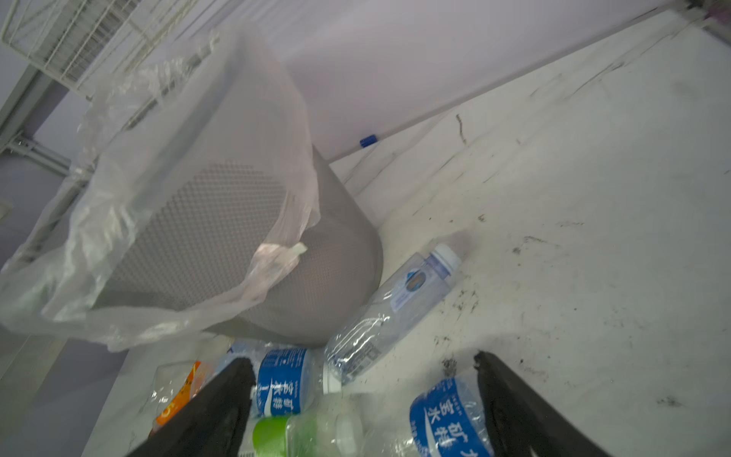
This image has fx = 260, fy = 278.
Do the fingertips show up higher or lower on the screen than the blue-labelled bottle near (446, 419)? higher
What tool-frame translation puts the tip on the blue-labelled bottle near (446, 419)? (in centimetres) right by 6.6, then down by 12.7, then forward by 4.8
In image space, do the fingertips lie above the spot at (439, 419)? yes
